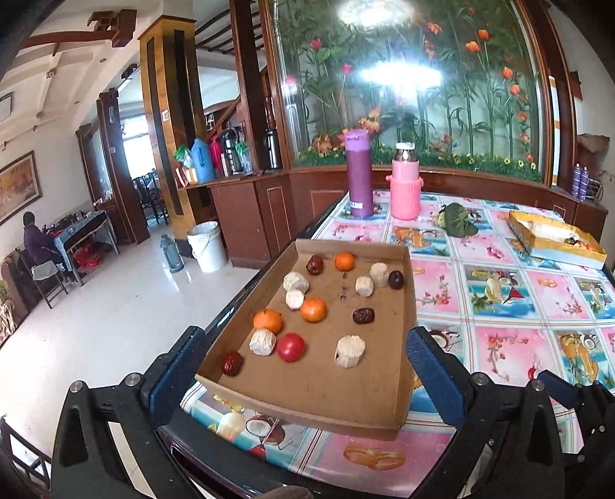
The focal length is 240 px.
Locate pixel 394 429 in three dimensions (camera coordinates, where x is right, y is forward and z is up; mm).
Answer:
(66, 131, -135)

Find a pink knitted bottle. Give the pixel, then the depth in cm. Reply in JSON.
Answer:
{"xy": [405, 186], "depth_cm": 51.1}

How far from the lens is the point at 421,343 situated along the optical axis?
0.09m

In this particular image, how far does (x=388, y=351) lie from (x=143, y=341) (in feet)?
5.47

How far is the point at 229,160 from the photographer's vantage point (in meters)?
1.73

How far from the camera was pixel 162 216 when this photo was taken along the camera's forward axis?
149.78 inches

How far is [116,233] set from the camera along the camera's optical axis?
2.97 m

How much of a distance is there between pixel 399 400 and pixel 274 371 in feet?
0.45

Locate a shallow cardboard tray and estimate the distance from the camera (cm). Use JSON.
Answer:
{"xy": [400, 388], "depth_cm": 19.0}

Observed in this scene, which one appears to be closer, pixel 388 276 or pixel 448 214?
pixel 388 276

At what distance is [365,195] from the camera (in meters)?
0.57

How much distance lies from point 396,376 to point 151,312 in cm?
190.4

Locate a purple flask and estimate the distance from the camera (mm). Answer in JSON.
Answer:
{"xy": [359, 172], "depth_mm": 548}

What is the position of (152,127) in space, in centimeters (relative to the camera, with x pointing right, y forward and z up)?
(-146.8, 167.6, 117.9)

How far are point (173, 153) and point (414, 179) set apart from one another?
1998mm

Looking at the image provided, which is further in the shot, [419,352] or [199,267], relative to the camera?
[199,267]

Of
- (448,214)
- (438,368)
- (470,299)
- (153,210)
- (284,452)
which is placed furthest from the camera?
(153,210)

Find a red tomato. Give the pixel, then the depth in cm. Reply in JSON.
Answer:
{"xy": [291, 346], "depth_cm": 23.9}

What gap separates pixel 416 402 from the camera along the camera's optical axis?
0.18 meters

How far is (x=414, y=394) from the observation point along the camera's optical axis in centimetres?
18.7

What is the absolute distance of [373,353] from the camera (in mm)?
240
